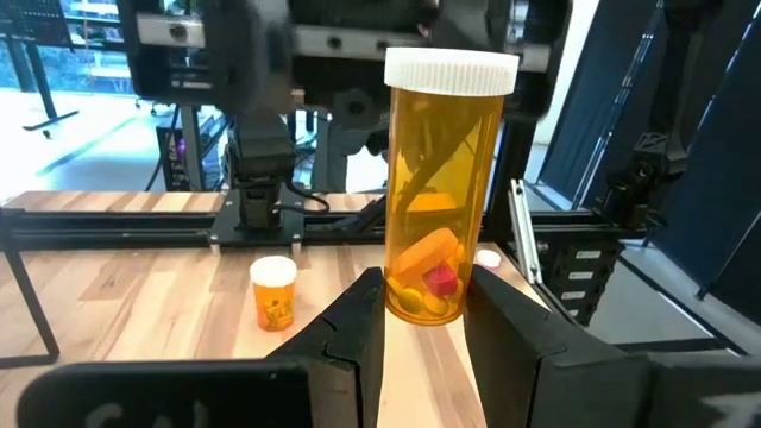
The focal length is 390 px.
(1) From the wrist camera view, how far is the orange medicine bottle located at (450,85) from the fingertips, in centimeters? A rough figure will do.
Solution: Roughly 6 cm.
